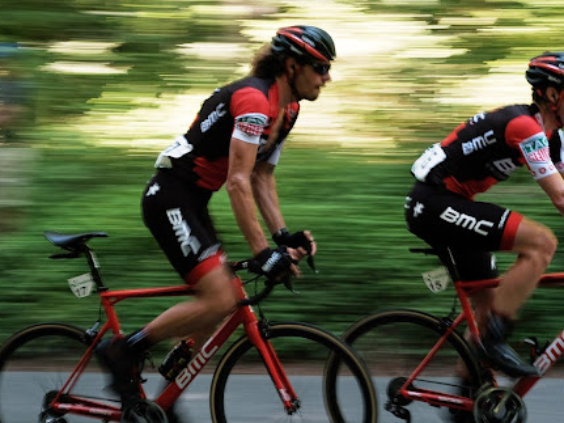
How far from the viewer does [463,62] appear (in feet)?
30.2

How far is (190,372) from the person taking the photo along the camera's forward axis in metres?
4.63

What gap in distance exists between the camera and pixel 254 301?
4497 mm

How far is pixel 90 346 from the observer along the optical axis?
4.70 m

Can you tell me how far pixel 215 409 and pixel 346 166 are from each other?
3.87 metres

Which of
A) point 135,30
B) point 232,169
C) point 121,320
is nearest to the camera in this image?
point 232,169

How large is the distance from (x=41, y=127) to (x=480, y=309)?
16.8 ft

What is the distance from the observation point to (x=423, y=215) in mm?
4977

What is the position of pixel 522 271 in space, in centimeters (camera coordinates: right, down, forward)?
(108, 27, 477)

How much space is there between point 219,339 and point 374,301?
2650 millimetres

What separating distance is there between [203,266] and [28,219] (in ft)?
12.3

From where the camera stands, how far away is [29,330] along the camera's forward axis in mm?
4743

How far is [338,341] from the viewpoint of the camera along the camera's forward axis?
4.49 metres

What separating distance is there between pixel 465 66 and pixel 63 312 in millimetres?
4205

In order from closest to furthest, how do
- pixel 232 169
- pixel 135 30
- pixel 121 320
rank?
pixel 232 169
pixel 121 320
pixel 135 30

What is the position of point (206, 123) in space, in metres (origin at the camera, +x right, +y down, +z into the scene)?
(-0.33, -0.38, 4.52)

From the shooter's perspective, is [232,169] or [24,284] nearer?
[232,169]

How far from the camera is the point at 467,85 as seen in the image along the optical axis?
9106mm

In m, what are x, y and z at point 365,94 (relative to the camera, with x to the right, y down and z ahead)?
(0.73, -1.02, 9.19)

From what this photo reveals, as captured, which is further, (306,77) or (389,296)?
(389,296)

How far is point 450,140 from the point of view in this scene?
5019 millimetres

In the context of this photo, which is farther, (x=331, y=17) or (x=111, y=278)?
(x=331, y=17)

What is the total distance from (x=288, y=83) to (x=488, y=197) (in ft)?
11.6
